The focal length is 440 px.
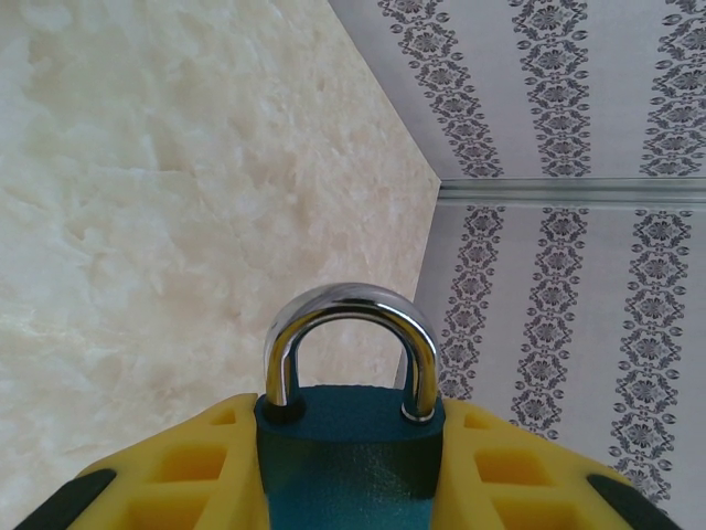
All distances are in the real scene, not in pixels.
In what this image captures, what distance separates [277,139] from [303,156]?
0.139 feet

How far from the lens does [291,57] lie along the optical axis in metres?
0.42

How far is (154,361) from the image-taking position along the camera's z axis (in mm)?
326

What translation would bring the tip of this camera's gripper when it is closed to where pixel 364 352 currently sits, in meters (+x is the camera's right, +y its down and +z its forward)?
(0.025, 0.083, 0.512)

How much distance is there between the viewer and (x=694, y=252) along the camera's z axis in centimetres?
62.0

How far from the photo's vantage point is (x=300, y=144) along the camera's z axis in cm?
44.6

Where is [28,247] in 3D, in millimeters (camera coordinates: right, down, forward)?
(-184, -12, 248)

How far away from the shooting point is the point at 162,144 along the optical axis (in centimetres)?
31.4

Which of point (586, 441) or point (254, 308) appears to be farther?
point (586, 441)

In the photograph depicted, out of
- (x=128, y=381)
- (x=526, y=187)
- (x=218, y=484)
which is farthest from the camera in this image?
(x=526, y=187)

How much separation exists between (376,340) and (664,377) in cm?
39.9

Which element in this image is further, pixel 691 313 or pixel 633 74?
pixel 691 313

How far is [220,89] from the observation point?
0.35m

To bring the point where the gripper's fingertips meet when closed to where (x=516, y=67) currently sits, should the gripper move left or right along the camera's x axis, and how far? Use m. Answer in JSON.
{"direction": "right", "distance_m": 0.207}

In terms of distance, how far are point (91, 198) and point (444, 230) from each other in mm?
651

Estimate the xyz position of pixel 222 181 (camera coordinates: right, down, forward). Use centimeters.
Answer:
(-10.4, -7.3, 36.4)

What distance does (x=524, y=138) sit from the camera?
2.119ft

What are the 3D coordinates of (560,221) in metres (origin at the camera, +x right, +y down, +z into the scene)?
(0.362, -0.079, 0.726)

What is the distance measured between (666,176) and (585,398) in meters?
0.35

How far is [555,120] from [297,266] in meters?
0.42

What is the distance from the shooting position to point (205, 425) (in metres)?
0.08

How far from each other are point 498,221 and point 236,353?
21.99 inches

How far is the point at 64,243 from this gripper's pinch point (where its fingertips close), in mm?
249

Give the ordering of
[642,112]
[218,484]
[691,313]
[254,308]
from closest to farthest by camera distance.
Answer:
[218,484], [254,308], [642,112], [691,313]

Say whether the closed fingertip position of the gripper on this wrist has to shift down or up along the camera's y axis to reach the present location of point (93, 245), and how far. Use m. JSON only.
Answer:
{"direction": "up", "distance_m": 0.049}

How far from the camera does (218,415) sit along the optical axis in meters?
0.08

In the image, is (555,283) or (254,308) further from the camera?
(555,283)
